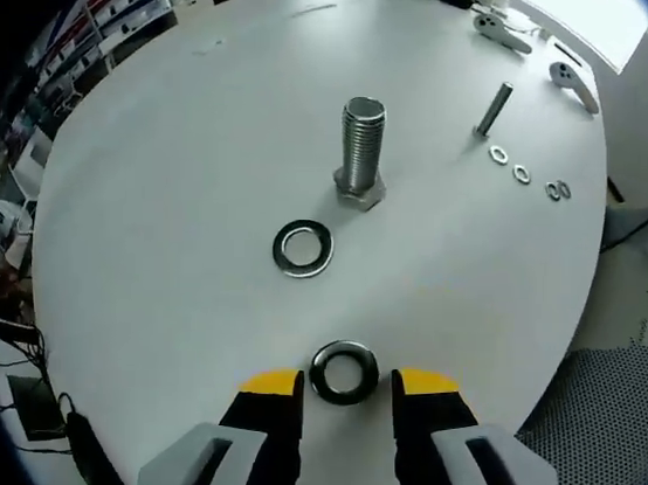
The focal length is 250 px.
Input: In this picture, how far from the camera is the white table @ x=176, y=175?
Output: 7.1 in
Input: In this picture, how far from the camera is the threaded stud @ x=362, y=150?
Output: 4.3 in
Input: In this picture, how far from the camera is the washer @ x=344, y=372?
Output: 4.7 in
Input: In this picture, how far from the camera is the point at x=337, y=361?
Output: 4.8 in
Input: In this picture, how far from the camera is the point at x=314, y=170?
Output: 6.6 in
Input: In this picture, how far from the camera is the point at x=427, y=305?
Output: 5.1 in
